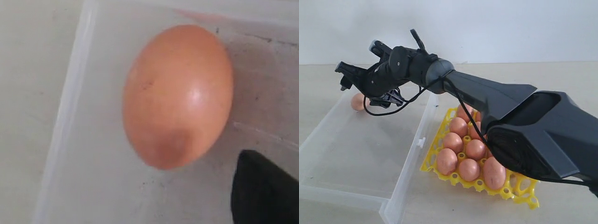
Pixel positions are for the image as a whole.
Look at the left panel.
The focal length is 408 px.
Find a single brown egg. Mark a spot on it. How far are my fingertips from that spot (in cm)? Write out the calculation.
Where the fingertips would meet: at (114, 178), depth ~ 12.0 cm
Single brown egg: at (178, 95), depth ~ 14.0 cm
Forward = object depth - fingertip depth = 14.0 - 12.0 = 2.0 cm
Right of the fingertips ~ 2.2 cm
Down from the fingertips ~ -2.3 cm
Straight-line distance = sqrt(forward**2 + right**2 + down**2) = sqrt(2.0**2 + 2.2**2 + (-2.3)**2) = 3.8 cm
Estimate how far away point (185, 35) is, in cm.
15.1
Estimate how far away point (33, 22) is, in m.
0.301
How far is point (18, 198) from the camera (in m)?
0.289
